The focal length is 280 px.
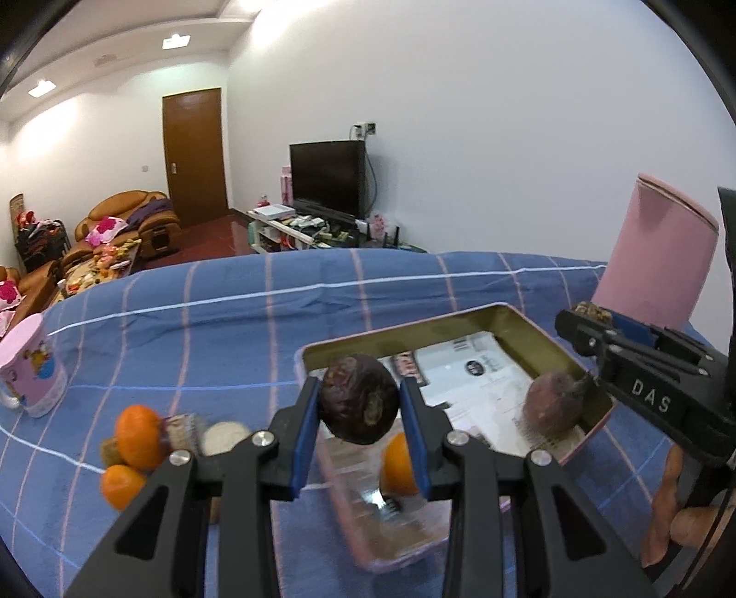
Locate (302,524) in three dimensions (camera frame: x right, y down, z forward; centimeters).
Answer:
(-3.3, 12.2, 12.8)

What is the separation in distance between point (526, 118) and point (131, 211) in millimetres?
3871

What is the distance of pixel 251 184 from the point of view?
2949mm

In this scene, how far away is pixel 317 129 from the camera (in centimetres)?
169.9

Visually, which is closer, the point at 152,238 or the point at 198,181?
the point at 152,238

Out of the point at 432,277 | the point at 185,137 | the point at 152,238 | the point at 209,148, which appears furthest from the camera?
the point at 209,148

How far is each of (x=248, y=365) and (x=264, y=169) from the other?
9.633 ft

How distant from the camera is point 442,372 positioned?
0.233 meters

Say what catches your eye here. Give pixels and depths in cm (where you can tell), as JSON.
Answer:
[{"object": "pink metal tin", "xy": [543, 338], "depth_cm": 20.6}, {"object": "blue checked cloth", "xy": [230, 331], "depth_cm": 24.5}, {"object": "pink cartoon mug", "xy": [32, 368]}, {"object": "dark brown round fruit", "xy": [359, 399], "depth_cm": 10.2}]

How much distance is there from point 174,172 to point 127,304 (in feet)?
13.557

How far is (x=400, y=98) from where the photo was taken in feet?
3.669

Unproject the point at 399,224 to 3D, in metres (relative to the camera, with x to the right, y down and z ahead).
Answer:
(0.215, -0.490, 1.464)

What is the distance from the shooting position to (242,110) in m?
2.586

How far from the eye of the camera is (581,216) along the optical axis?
28.75 inches

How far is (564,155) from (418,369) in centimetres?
102.8

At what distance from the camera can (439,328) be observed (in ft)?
0.771

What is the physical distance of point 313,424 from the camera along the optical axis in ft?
0.315

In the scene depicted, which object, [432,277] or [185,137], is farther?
[185,137]
